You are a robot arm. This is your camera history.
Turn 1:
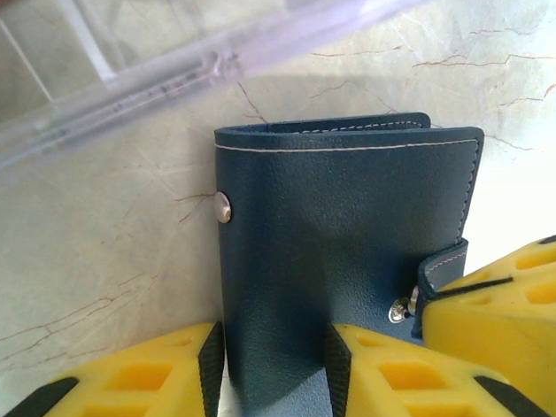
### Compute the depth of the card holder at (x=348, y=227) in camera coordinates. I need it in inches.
approx. 3.2 in

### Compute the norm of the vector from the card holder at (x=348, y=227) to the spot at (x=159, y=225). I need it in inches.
approx. 1.7 in

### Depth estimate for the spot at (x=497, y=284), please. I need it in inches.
approx. 3.2 in

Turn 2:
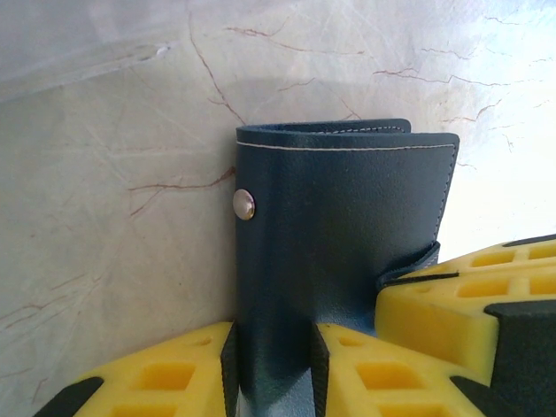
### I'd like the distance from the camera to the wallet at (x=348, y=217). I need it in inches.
approx. 3.3 in

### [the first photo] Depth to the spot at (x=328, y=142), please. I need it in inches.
approx. 2.8 in

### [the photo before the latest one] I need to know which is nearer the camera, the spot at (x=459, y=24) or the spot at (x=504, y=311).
the spot at (x=504, y=311)

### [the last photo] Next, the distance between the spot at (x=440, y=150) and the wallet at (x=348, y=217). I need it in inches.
approx. 1.5 in

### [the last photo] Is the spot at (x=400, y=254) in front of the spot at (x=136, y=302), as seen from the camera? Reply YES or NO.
NO

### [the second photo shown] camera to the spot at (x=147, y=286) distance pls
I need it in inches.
approx. 2.9 in

